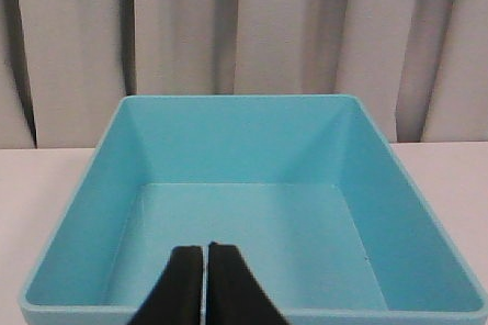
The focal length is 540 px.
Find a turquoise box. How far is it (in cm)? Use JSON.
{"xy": [239, 138], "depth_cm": 56.2}
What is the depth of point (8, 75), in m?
0.640
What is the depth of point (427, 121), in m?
0.678
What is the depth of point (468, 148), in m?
0.669
